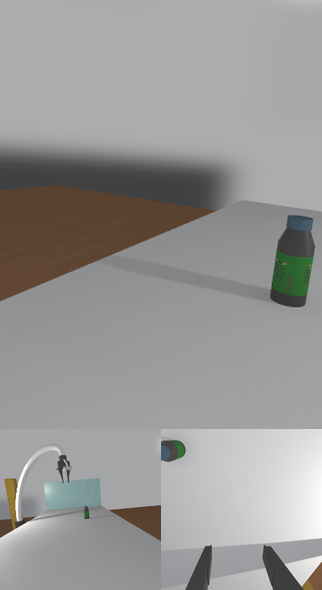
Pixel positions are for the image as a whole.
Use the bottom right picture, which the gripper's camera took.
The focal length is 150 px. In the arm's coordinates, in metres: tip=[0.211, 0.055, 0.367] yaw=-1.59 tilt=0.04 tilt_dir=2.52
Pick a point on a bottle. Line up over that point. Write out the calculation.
Bottle: at (169, 450)
Spot straight below the gripper: (231, 471)
Gap right in the picture: about -0.129 m
Gap up in the picture: about 0.063 m
Picture right, in the arm's axes = (cos(yaw), sin(yaw)) = (cos(-1.59), sin(-1.59)) = (-0.019, -1.000)
Picture up, in the arm's axes = (-sin(yaw), cos(yaw)) = (1.000, -0.019)
Move = gap right * picture right + gap up * picture up = -0.129 * (-0.019, -1.000) + 0.063 * (1.000, -0.019) = (0.065, 0.128) m
Goal = tip + move = (0.211, 0.055) + (0.065, 0.128) = (0.276, 0.183) m
Length of the move = sqrt(0.065^2 + 0.128^2) = 0.144 m
Lined up to begin with (within 0.02 m)? 0.144 >= 0.02, so no
